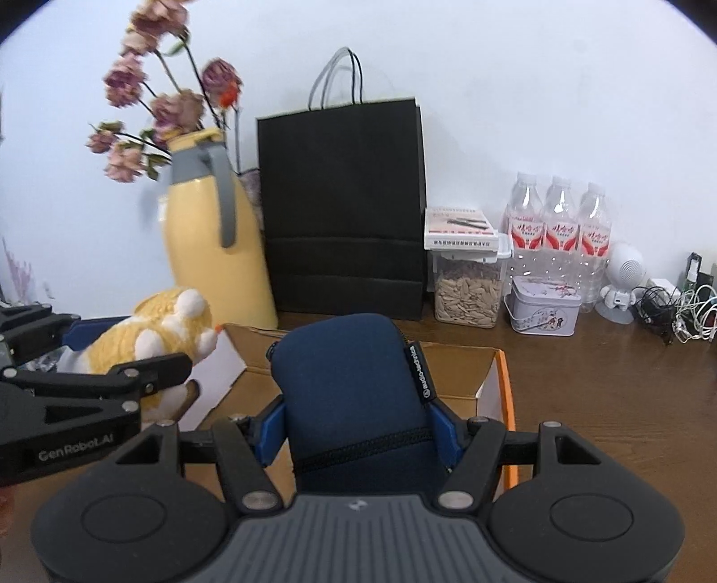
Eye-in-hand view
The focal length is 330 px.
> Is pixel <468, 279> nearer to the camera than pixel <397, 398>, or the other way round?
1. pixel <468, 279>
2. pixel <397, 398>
2. pixel <397, 398>
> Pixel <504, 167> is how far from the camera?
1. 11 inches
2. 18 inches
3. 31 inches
2. 18 inches
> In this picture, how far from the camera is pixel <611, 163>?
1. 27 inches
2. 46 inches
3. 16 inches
3. 16 inches
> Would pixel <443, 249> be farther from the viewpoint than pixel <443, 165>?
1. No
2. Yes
1. No
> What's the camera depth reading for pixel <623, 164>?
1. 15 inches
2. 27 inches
1. 15 inches
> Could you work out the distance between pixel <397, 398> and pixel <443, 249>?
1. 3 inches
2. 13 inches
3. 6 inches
2. 13 inches
